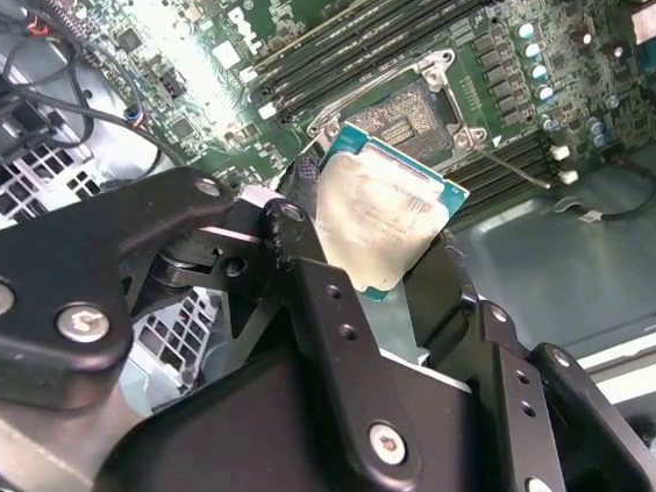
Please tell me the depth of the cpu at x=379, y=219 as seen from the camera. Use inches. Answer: approximately 5.7 in
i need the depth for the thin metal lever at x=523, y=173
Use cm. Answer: approximately 31.2 cm
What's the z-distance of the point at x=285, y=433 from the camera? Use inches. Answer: approximately 2.5 in
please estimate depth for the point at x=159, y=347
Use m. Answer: approximately 0.323 m
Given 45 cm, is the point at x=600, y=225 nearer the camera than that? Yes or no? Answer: yes
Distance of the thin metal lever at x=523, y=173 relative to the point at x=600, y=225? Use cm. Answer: approximately 6.0 cm
